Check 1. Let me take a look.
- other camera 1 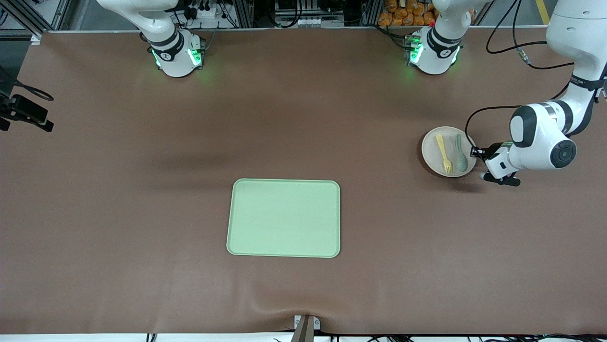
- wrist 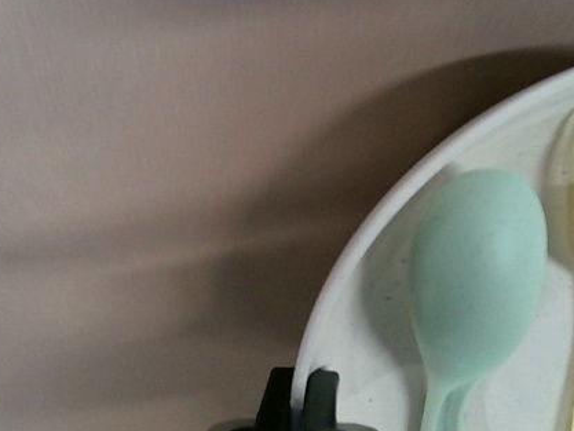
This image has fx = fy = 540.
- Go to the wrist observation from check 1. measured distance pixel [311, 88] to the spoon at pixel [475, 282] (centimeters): 6.2
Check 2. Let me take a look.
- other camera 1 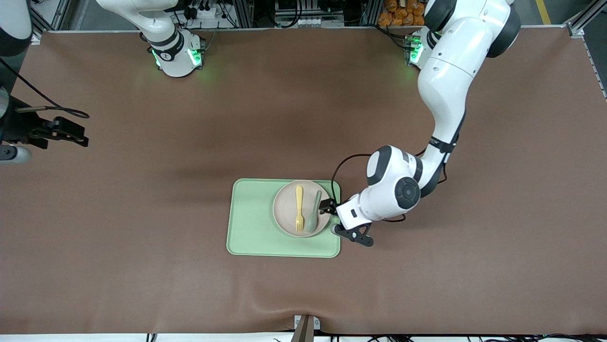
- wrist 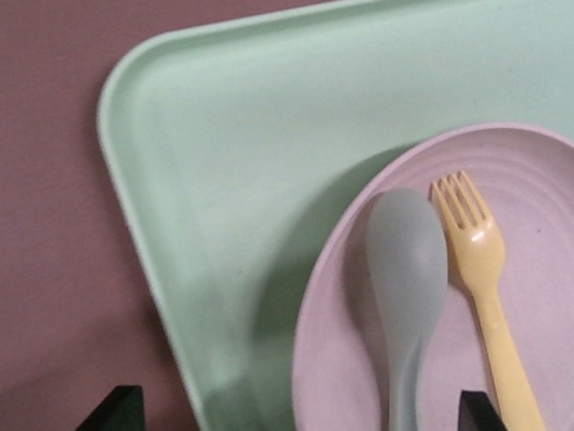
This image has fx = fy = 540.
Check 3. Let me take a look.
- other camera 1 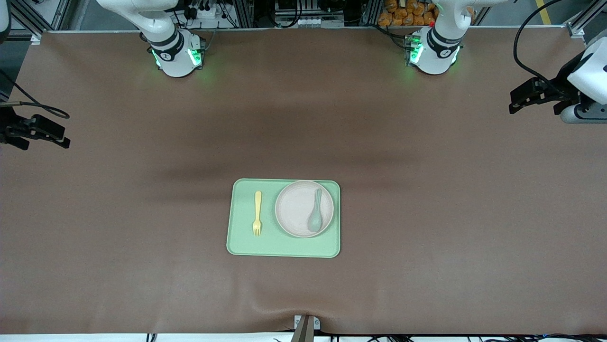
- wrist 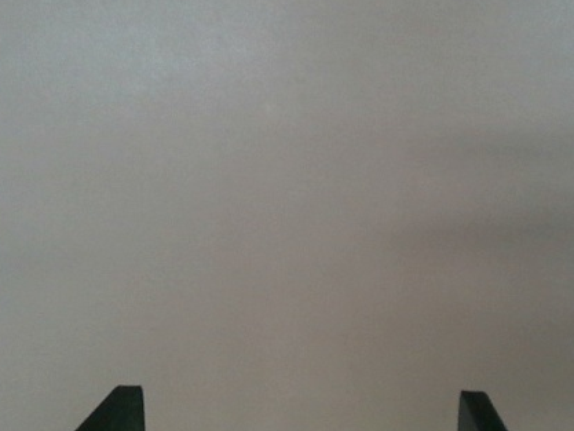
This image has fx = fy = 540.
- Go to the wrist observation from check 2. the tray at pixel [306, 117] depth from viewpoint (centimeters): 22.1
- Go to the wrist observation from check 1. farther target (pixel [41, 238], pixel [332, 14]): pixel [41, 238]
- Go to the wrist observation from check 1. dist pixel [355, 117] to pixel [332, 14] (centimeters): 2.6
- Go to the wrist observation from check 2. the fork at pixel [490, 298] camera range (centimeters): 23.5
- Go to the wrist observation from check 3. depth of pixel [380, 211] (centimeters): 60.9
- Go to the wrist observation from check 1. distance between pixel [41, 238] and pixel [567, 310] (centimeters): 15.7
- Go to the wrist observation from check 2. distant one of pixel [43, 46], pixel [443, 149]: pixel [443, 149]
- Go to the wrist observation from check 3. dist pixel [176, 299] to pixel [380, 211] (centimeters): 26.8
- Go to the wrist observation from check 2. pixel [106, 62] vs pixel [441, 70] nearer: pixel [106, 62]
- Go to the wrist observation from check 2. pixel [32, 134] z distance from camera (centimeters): 19.4
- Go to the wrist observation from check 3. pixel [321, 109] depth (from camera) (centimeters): 59.0
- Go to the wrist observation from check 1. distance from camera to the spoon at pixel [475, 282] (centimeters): 12.7
